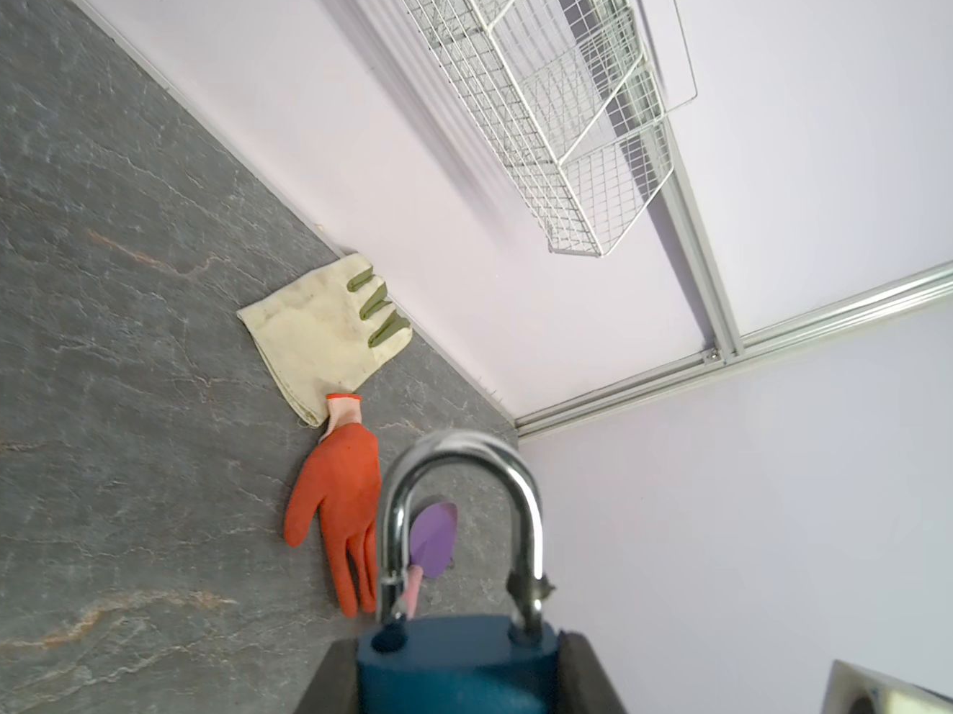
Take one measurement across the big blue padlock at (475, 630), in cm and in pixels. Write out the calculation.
Physical span ≈ 3.3 cm
Edges: (373, 631), (552, 630)
Span in the image = √((552 − 373)² + (631 − 630)²) = 179 px
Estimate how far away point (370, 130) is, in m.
0.55
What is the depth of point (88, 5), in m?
0.43
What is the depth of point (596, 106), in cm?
50.4
